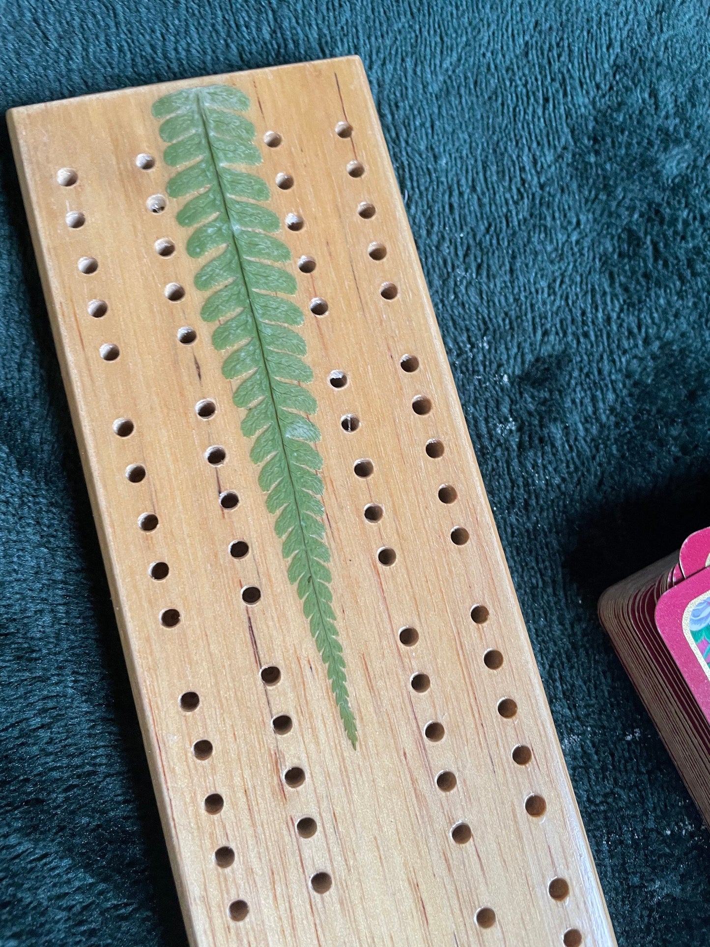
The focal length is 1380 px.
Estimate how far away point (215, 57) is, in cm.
30.1
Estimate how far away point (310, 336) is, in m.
0.28
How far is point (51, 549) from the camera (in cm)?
28.0
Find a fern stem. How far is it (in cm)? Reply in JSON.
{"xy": [295, 493], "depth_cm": 27.2}
